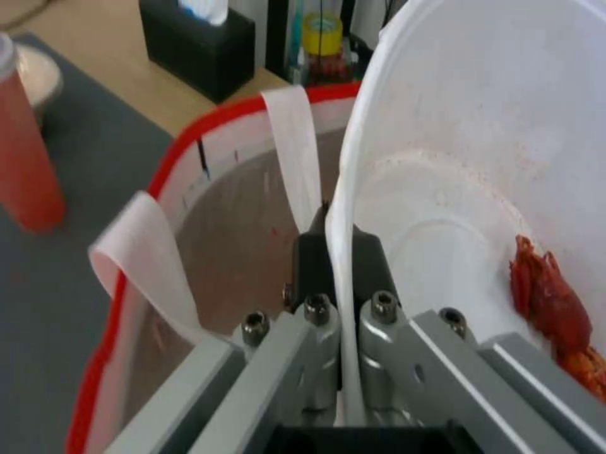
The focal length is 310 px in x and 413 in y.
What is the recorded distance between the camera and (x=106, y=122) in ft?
1.814

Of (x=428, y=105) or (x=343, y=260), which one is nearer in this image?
(x=343, y=260)

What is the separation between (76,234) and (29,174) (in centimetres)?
8.3

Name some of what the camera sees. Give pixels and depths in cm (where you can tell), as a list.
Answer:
- round white bowl (480, 182): 20.9 cm
- takeout bag (220, 214)

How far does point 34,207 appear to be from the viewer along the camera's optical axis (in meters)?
0.393

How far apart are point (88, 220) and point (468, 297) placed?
0.493 meters

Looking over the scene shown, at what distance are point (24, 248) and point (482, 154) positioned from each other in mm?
541

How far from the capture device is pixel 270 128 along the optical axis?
0.170 meters

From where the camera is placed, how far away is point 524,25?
166mm

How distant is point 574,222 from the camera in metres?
0.190

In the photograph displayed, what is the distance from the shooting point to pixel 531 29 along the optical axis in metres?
0.166

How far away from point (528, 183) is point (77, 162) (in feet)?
1.968

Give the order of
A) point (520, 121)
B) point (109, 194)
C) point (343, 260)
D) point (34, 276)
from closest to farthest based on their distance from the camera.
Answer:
1. point (343, 260)
2. point (520, 121)
3. point (34, 276)
4. point (109, 194)

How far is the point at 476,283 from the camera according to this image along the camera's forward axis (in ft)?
0.623

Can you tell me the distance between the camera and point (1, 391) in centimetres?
32.5

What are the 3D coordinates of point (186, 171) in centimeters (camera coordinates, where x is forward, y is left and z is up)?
(15.5, 6.0, 2.1)

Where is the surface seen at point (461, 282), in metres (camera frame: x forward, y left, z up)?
(0.188, -0.097, -0.026)

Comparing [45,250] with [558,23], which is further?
[45,250]
